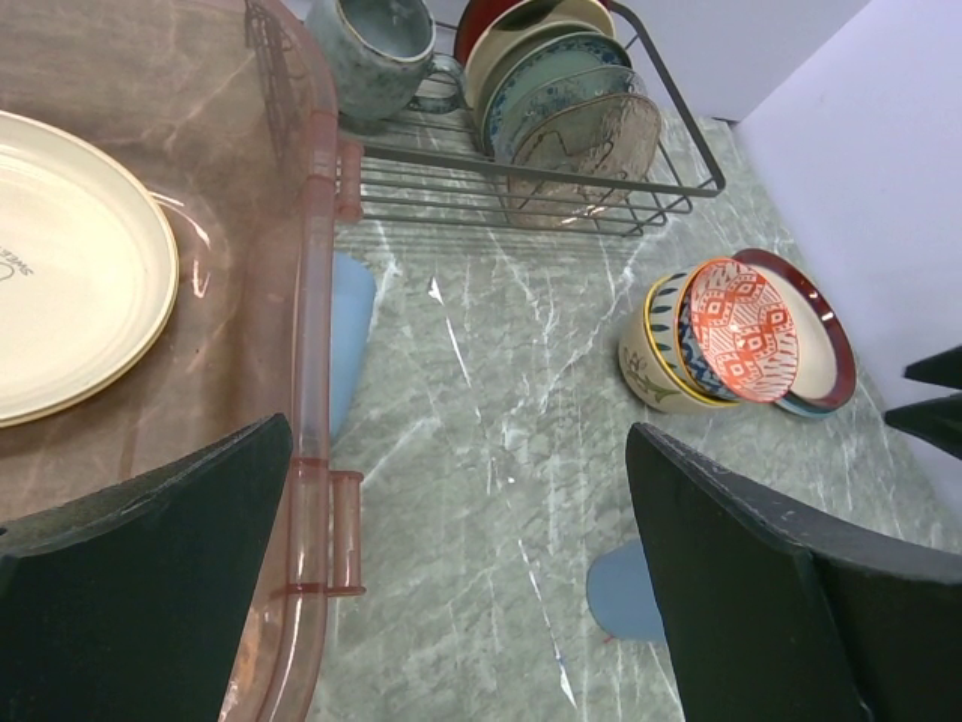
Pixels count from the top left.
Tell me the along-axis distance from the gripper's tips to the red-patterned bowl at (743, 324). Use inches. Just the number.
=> 10.7
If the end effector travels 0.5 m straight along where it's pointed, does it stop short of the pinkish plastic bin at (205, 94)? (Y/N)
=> N
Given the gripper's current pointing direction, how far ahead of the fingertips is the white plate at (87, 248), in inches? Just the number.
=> 7.4
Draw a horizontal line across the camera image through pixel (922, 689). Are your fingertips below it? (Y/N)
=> N
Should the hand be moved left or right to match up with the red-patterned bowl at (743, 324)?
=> right
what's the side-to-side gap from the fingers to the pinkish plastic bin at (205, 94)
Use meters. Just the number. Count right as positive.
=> -0.213
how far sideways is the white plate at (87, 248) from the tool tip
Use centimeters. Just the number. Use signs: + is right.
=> -22.8
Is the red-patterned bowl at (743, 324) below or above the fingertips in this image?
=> above
